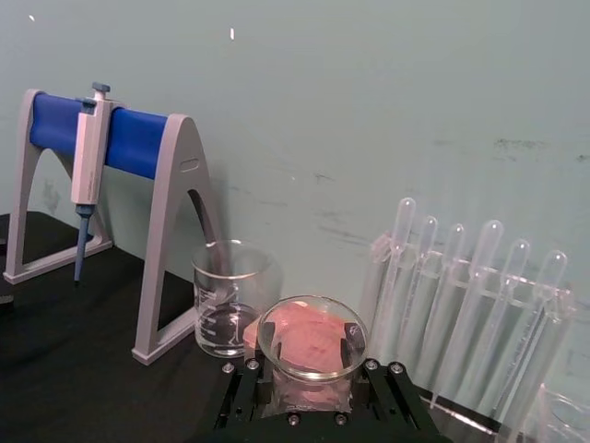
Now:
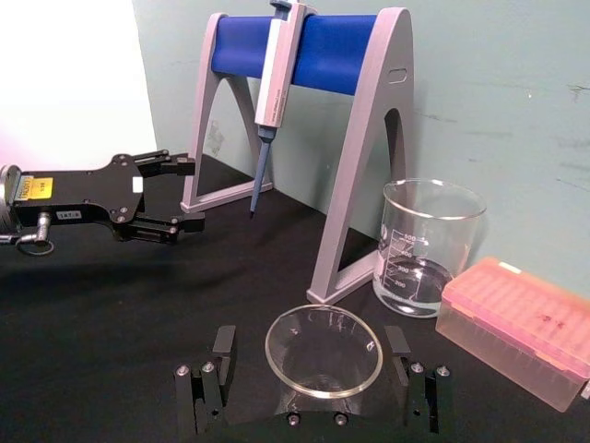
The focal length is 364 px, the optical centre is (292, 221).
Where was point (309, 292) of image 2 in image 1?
[133, 350]
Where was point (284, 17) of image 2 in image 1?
[90, 112]
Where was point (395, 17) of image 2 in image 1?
[179, 123]
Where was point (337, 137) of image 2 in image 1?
hidden
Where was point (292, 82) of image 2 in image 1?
[106, 163]
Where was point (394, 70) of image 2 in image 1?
[185, 161]
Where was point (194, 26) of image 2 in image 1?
[16, 85]
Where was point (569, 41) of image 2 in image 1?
[307, 143]
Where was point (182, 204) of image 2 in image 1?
[6, 274]
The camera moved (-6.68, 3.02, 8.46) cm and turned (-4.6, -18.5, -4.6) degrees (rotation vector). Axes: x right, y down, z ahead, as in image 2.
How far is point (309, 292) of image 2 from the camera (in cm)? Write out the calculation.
Match in image 1: (133, 350)
Lens distortion: small
With the camera's turn undone = (133, 350) rotated by (4.6, 18.5, 4.6) degrees = (254, 301)
Parallax in x = 254 - 309 = -55 px
Pixels from centre = 254 - 292 = -38 px
Depth = (focal length * move right - pixels from centre * move ahead) / parallax = (364 * (-6.68) - (-38) * 8.46) / (-55) = (-2431.52 - (-321.48)) / (-55) = -2110.04 / (-55) = 38.4 cm
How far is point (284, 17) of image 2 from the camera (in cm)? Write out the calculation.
Match in image 1: (90, 112)
Lens distortion: small
With the camera's turn undone = (90, 112) rotated by (4.6, 18.5, 4.6) degrees = (230, 83)
Parallax in y = 83 - 17 = 66 px
Pixels from centre = 83 - 221 = -138 px
Depth = (focal length * move down - pixels from centre * move ahead) / parallax = (364 * 3.02 - (-138) * 8.46) / 66 = (1099.28 - (-1167.48)) / 66 = 2266.76 / 66 = 34.3 cm
